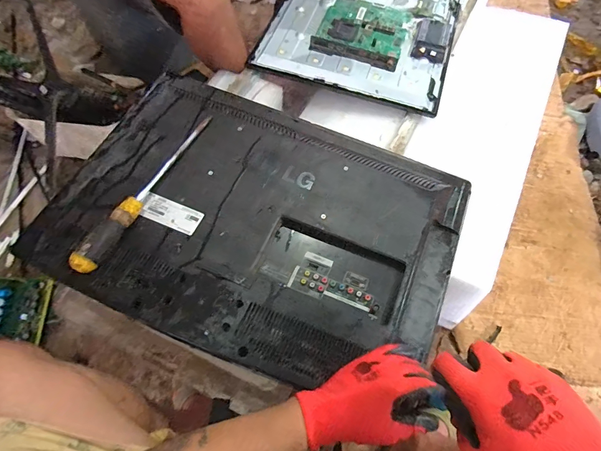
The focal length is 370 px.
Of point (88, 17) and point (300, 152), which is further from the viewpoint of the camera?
point (88, 17)

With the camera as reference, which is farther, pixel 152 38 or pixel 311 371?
pixel 152 38

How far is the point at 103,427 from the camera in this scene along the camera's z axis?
45.6cm

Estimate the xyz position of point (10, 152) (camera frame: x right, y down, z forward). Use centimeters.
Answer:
(-74.3, -18.8, 103.6)

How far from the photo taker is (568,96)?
1.187 m

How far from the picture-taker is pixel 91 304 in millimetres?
589

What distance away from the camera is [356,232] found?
22.34 inches

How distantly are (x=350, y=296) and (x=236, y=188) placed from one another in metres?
0.249

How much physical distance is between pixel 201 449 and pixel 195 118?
498mm

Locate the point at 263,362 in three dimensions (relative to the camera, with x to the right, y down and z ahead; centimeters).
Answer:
(-4.5, 17.6, 48.0)

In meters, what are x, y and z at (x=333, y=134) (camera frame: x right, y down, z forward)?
(0.061, -0.163, 0.652)

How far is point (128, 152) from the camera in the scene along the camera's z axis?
2.041 ft

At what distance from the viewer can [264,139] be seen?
63.5cm

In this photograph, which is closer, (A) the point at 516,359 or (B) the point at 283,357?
(A) the point at 516,359

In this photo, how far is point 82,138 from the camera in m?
0.968

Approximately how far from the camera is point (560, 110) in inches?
45.90

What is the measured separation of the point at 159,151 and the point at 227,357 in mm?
354

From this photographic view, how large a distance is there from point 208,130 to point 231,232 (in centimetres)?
19.5

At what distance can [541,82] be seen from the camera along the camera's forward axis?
788 mm

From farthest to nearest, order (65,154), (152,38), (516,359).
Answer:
1. (152,38)
2. (65,154)
3. (516,359)

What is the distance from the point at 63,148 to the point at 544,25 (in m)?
1.233

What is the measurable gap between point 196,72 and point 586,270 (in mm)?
1288

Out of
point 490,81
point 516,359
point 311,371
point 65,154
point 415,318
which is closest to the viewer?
point 516,359
